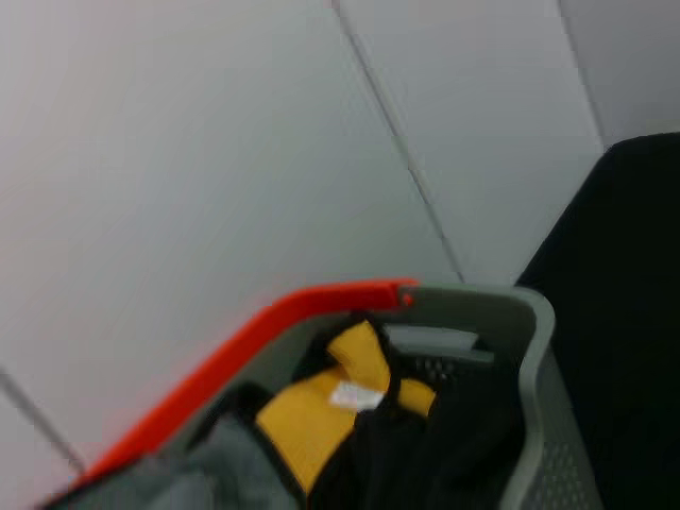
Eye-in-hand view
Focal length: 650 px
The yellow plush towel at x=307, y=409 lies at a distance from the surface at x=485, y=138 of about 16.0 inches.
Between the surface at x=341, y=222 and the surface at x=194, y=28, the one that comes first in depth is the surface at x=194, y=28.
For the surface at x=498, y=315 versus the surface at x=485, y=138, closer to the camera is the surface at x=498, y=315.
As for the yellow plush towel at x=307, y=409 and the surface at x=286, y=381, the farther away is the surface at x=286, y=381.
